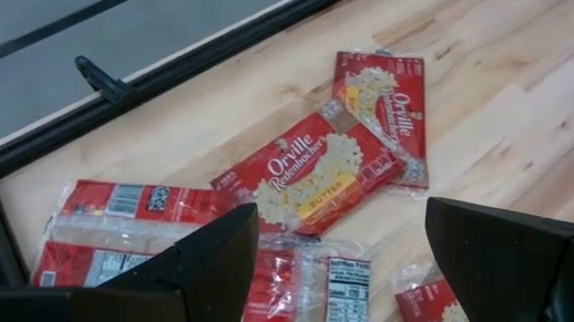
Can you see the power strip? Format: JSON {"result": false}
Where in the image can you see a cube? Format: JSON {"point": null}
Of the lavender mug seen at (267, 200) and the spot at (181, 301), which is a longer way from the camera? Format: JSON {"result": null}
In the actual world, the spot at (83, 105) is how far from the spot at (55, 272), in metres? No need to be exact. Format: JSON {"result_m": 0.16}
